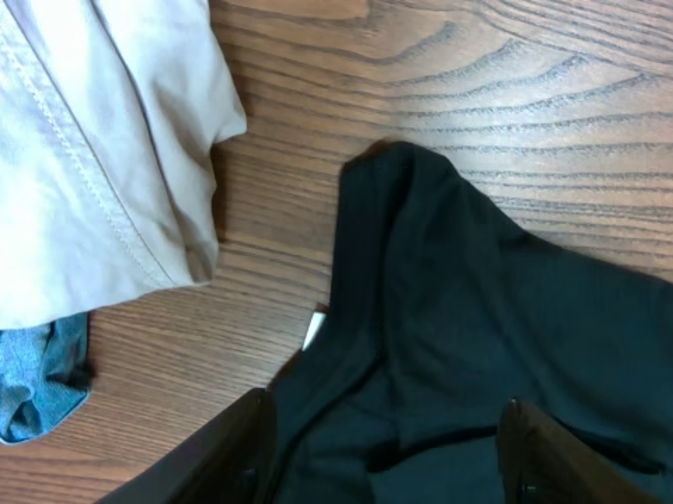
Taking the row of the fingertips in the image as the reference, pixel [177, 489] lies below it.
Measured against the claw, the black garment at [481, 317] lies right.
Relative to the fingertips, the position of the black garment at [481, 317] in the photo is higher.
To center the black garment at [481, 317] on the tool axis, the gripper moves 4.9 centimetres to the right and 6.6 centimetres down.
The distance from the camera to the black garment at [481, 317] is 24.4 centimetres.
